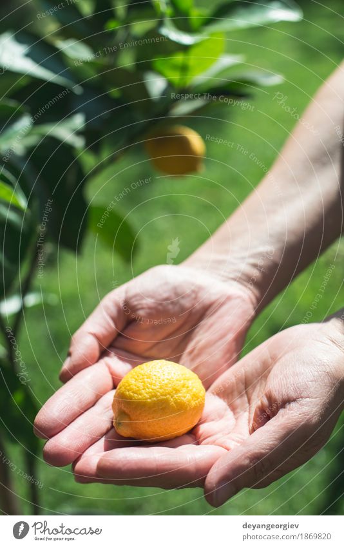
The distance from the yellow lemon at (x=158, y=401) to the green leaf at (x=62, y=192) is 17.7 cm.
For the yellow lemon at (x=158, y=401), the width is 5.6 cm.
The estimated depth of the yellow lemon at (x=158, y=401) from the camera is 61.2 cm.
